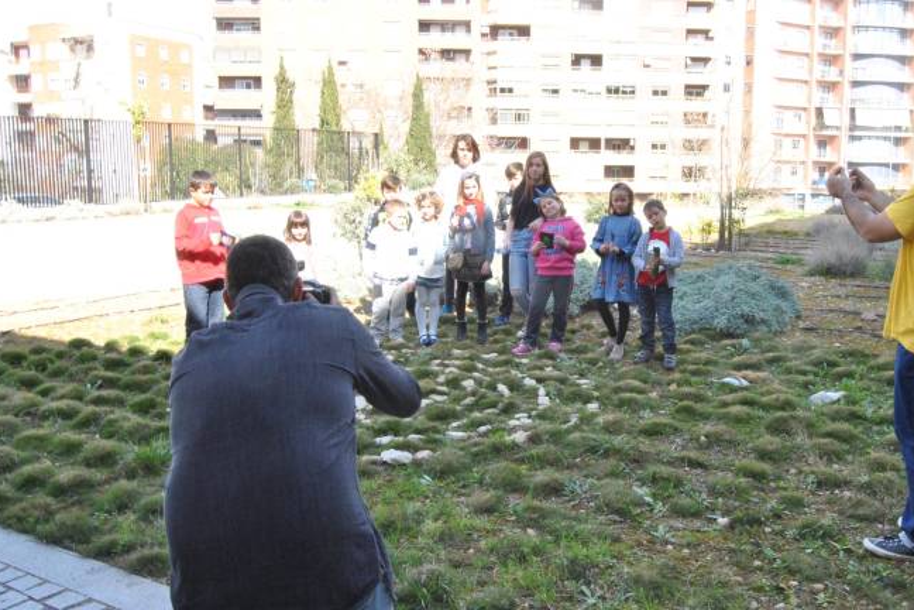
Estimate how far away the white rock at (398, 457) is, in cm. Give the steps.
Edges: (379, 454), (413, 459)
True size ≈ 20.1 cm
Size in the image = √((413 - 379)² + (459 - 454)²) = 34 px
Focal length ≈ 930 px
Depth = focal length · true size / size in the image = 930 · 20.1 / 34 = 549.8 cm
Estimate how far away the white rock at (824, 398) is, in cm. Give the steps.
Edges: (808, 401), (845, 393)
True size ≈ 27.8 cm
Size in the image = √((845 - 808)² + (401 - 393)²) = 38 px
Depth = focal length · true size / size in the image = 930 · 27.8 / 38 = 680.4 cm
